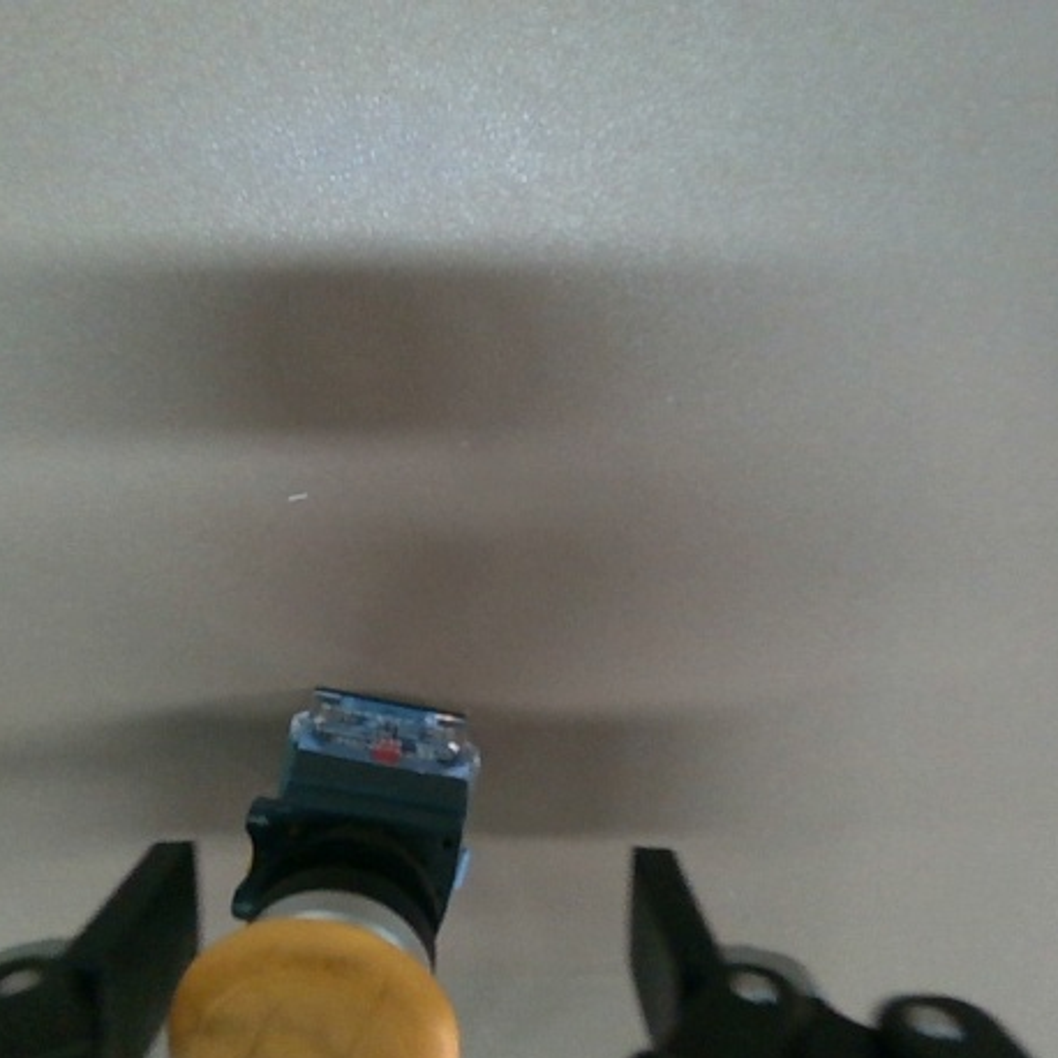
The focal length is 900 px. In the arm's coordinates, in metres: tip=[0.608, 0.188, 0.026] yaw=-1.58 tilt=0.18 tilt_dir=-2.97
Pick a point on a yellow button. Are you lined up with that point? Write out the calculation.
Yellow button: at (317, 1031)
Where the gripper would land: (420, 883)
Error right in the image ≈ -0.012 m
Error up in the image ≈ 0.014 m (measured parallel to the ground, though from here the point appears below the landing spot)
Image right, in the arm's axes = (cos(yaw), sin(yaw)) = (cos(-1.58), sin(-1.58)) = (-0.009, -1.000)
Image up, in the arm's axes = (-sin(yaw), cos(yaw)) = (1.000, -0.009)
Move = error right × image right + error up × image up = -0.012 × (-0.009, -1.000) + 0.014 × (1.000, -0.009) = (0.014, 0.012) m
Target = tip + move = (0.608, 0.188) + (0.014, 0.012) = (0.622, 0.200) m
Distance to move = √(0.014² + 0.012²) = 0.018 m
Lined up (within 0.02 m)? 0.018 < 0.02, so yes
